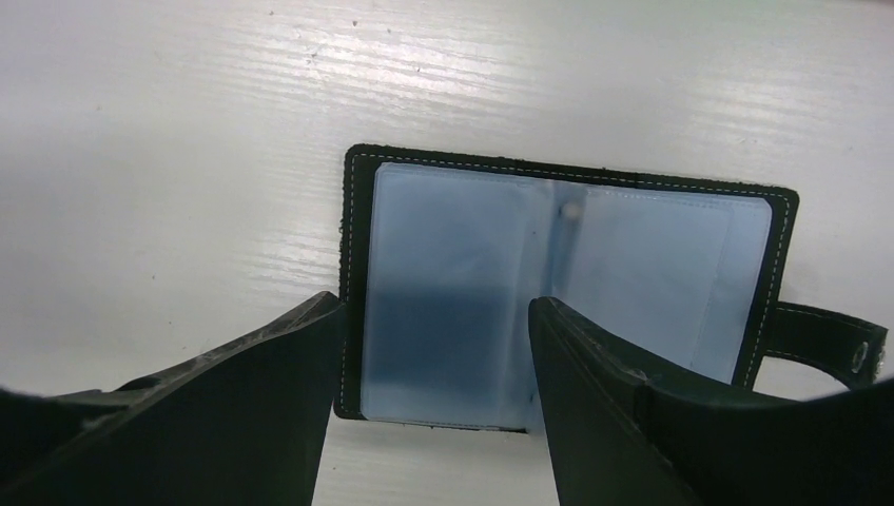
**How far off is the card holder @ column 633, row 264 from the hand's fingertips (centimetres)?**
The Euclidean distance from the gripper fingertips to the card holder @ column 633, row 264 is 7.4 centimetres.

